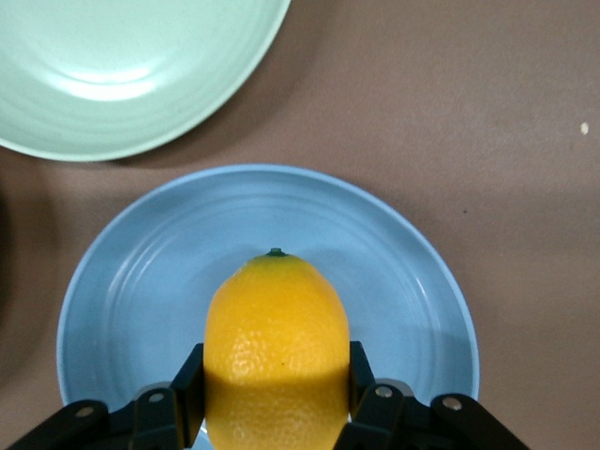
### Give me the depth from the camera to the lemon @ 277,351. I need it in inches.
Its depth is about 4.9 in.

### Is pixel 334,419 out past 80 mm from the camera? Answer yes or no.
Yes.

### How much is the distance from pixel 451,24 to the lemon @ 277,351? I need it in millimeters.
Just about 160 mm.

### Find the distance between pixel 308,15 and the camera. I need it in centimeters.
16.8 cm or so.

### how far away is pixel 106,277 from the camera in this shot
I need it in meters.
Its depth is about 0.179 m.

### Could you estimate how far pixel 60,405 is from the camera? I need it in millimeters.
The depth is 211 mm.

